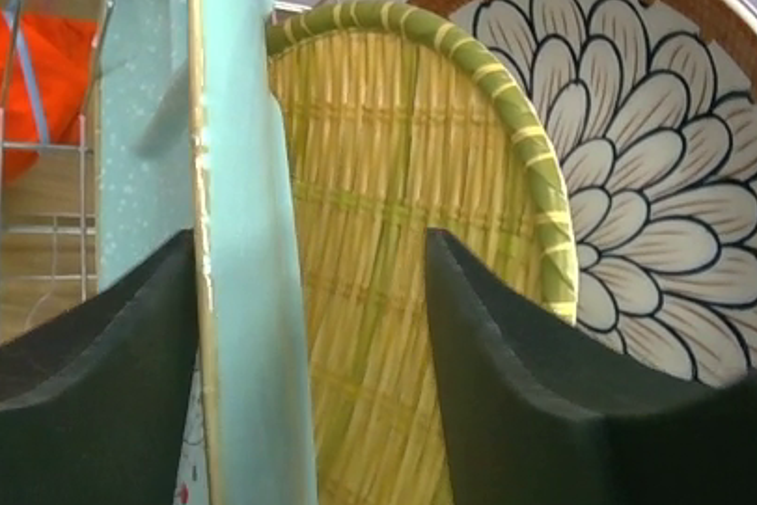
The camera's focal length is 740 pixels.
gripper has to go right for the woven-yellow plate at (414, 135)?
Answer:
Yes.
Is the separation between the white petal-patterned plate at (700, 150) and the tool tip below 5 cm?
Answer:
No.
